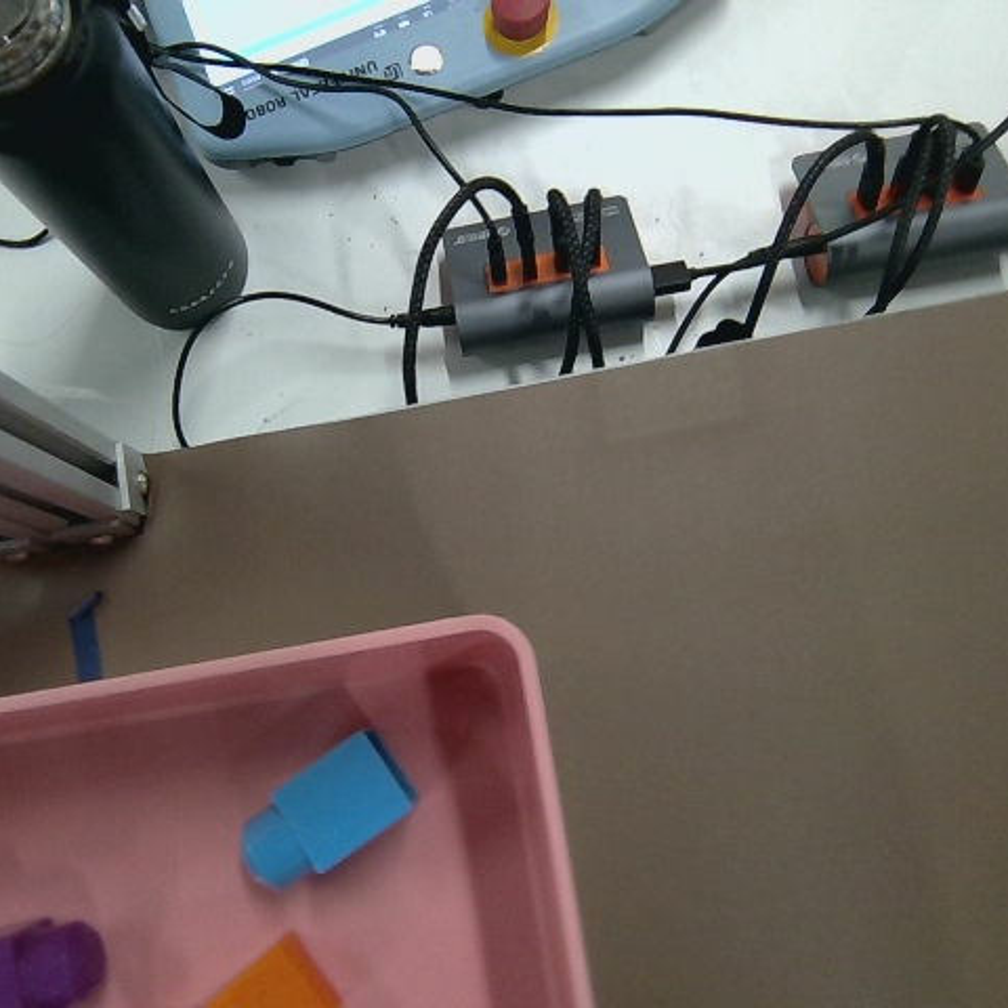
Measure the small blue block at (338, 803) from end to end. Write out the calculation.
Real span ≈ 5.9 cm
Endpoints: (251, 867), (396, 763)
Span in pixels = √((396 - 251)² + (867 - 763)²) = 178 px
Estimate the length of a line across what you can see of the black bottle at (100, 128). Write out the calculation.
Real span ≈ 6.8 cm
Endpoints: (3, 182), (159, 96)
Span in pixels = √((159 - 3)² + (182 - 96)²) = 178 px
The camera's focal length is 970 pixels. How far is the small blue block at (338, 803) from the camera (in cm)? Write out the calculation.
Depth = focal length · real span / span in pixels = 970 · 5.9 / 178 = 32.2 cm
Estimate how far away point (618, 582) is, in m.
0.361
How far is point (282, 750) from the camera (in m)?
0.359
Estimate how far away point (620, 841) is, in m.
0.344
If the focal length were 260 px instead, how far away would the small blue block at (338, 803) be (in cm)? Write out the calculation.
Depth = focal length · real span / span in pixels = 260 · 5.9 / 178 = 8.6 cm
